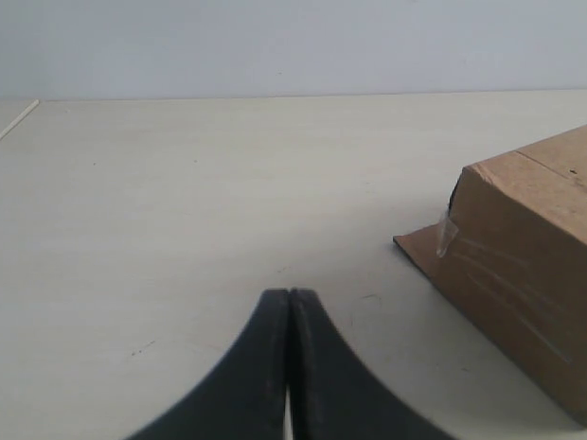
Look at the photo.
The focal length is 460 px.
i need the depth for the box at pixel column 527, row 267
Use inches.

Approx. 11 inches.

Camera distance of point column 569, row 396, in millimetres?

Approx. 278 millimetres.

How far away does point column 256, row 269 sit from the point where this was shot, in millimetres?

Approx. 390 millimetres.

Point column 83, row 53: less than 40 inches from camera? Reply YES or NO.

YES.

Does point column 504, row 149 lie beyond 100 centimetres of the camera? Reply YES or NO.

NO.

